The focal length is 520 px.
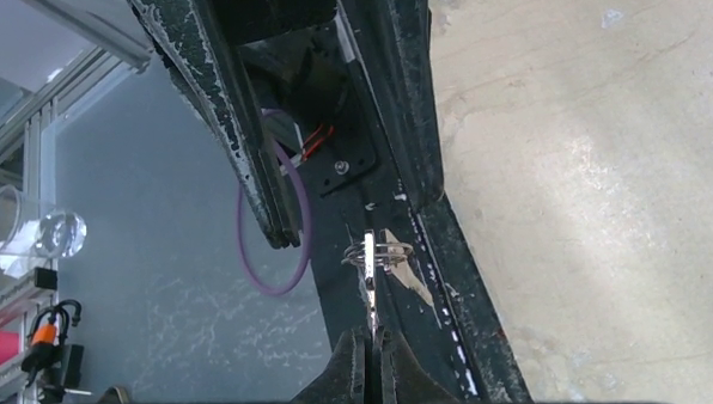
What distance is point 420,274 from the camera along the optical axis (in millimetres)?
428

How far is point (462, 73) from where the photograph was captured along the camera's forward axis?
1.544 ft

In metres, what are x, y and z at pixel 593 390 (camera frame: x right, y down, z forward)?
(0.160, 0.127, 0.335)

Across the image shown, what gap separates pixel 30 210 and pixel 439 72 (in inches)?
22.57

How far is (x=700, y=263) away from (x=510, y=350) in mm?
140

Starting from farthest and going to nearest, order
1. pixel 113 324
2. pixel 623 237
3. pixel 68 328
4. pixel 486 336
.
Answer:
pixel 68 328 → pixel 113 324 → pixel 486 336 → pixel 623 237

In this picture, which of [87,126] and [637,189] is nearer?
[637,189]

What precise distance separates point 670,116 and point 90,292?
66.6cm

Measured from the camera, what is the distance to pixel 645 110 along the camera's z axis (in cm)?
37.2

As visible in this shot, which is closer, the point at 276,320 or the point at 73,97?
the point at 276,320

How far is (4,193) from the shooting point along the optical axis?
67.8cm

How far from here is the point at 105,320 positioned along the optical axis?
0.636m

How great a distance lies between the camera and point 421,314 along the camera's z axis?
41.6 centimetres

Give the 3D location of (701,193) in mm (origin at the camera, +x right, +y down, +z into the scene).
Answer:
(232, -6, 335)

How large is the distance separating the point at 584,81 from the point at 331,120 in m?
0.233

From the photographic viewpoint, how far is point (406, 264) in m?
0.433

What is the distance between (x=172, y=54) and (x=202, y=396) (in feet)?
1.525

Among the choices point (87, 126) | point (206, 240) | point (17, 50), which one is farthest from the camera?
point (17, 50)

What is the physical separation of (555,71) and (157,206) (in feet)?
1.569

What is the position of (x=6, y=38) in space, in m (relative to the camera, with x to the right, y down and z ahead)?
(-0.583, -0.272, 0.901)

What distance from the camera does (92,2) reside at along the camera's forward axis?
0.412 metres

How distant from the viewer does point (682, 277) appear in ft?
1.071

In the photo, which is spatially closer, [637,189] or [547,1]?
[637,189]
